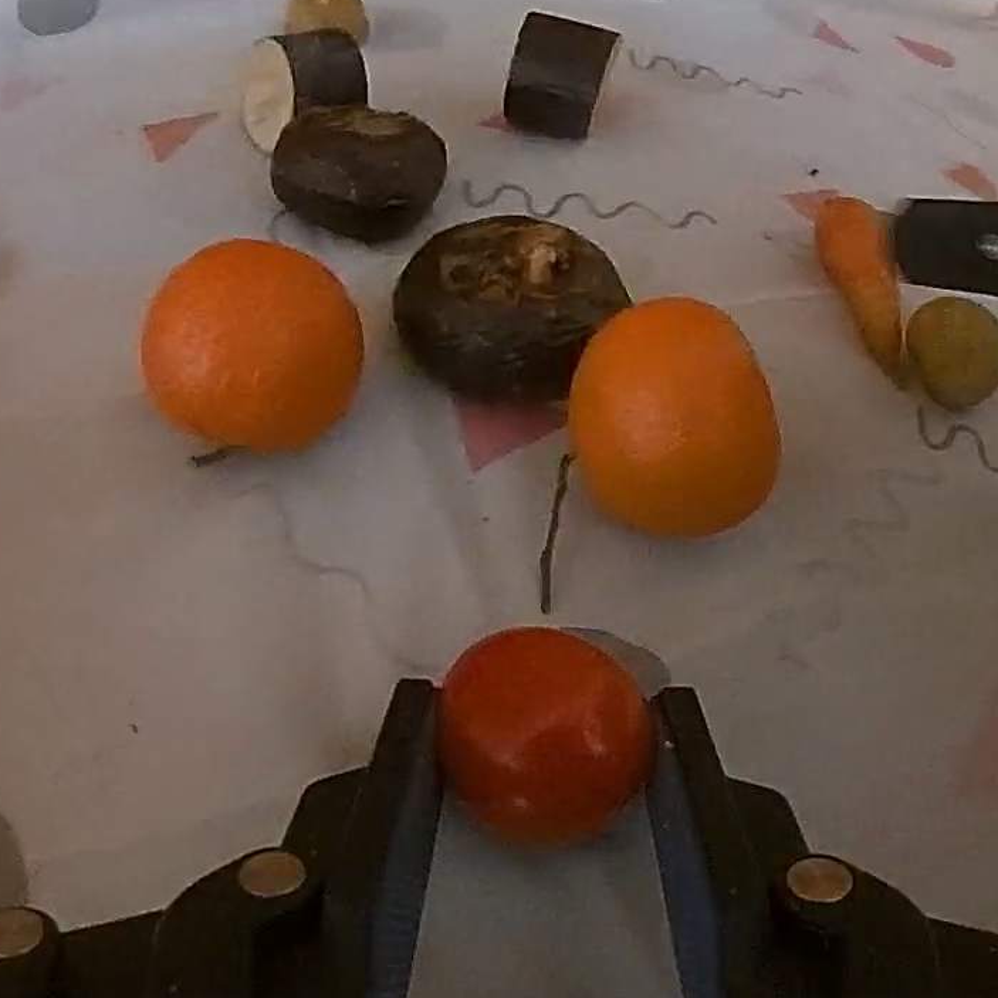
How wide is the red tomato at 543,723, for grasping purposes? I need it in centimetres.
about 2.9cm
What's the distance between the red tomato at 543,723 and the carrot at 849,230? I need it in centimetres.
about 16.6cm
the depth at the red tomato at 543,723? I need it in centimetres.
about 10.6cm
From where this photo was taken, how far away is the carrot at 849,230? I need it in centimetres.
about 21.4cm
